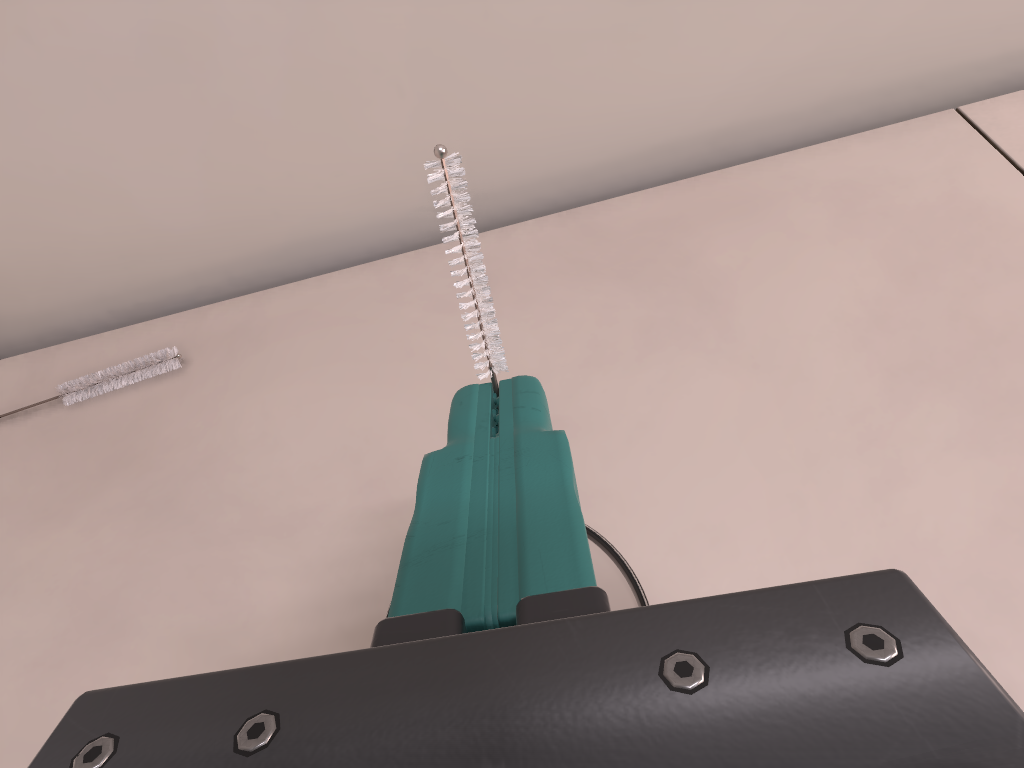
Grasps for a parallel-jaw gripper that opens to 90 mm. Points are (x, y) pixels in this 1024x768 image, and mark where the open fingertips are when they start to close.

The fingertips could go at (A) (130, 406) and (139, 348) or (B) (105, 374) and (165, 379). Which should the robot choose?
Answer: A

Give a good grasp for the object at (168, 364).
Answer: [[124, 402], [127, 357]]

